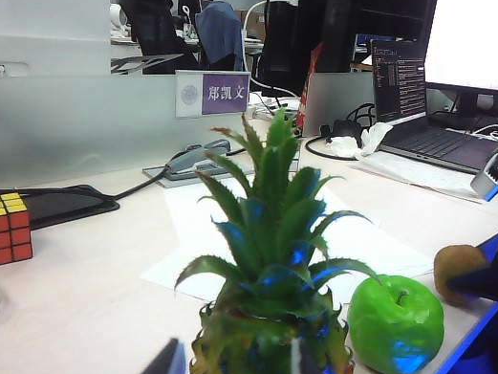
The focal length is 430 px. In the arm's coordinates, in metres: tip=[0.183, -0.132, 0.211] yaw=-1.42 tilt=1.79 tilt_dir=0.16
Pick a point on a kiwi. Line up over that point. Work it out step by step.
Kiwi: at (458, 271)
Spot straight below the gripper: below the picture
Gap right in the picture ≈ 0.196 m
Gap up in the picture ≈ 0.322 m
Picture right, in the arm's axes = (cos(yaw), sin(yaw)) = (cos(-1.42), sin(-1.42)) = (0.150, -0.989)
Picture up, in the arm's axes = (-sin(yaw), cos(yaw)) = (0.989, 0.150)
Move = gap right * picture right + gap up * picture up = 0.196 * (0.150, -0.989) + 0.322 * (0.989, 0.150) = (0.348, -0.146) m
New position = tip + move = (0.183, -0.132) + (0.348, -0.146) = (0.531, -0.278) m
Distance to move = sqrt(0.348^2 + (-0.146)^2) = 0.377 m
Lined up already (within 0.02 m)? 0.377 >= 0.02, so no
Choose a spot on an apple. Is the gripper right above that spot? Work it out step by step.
Apple: at (396, 323)
Spot straight below the gripper: below the picture
Gap right in the picture ≈ 0.101 m
Gap up in the picture ≈ 0.208 m
Picture right, in the arm's axes = (cos(yaw), sin(yaw)) = (cos(-1.42), sin(-1.42)) = (0.150, -0.989)
Picture up, in the arm's axes = (-sin(yaw), cos(yaw)) = (0.989, 0.150)
Move = gap right * picture right + gap up * picture up = 0.101 * (0.150, -0.989) + 0.208 * (0.989, 0.150) = (0.221, -0.069) m
New position = tip + move = (0.183, -0.132) + (0.221, -0.069) = (0.404, -0.201) m
Distance to move = sqrt(0.221^2 + (-0.069)^2) = 0.232 m
Lined up (within 0.02 m)? 0.232 >= 0.02, so no
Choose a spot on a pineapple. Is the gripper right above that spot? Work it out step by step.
Pineapple: at (271, 323)
Spot straight below the gripper: below the picture
Gap right in the picture ≈ 0.007 m
Gap up in the picture ≈ 0.114 m
Picture right, in the arm's axes = (cos(yaw), sin(yaw)) = (cos(-1.42), sin(-1.42)) = (0.150, -0.989)
Picture up, in the arm's axes = (-sin(yaw), cos(yaw)) = (0.989, 0.150)
Move = gap right * picture right + gap up * picture up = 0.007 * (0.150, -0.989) + 0.114 * (0.989, 0.150) = (0.114, 0.010) m
New position = tip + move = (0.183, -0.132) + (0.114, 0.010) = (0.297, -0.122) m
Distance to move = sqrt(0.114^2 + 0.010^2) = 0.114 m
Lined up (within 0.02 m)? 0.114 >= 0.02, so no
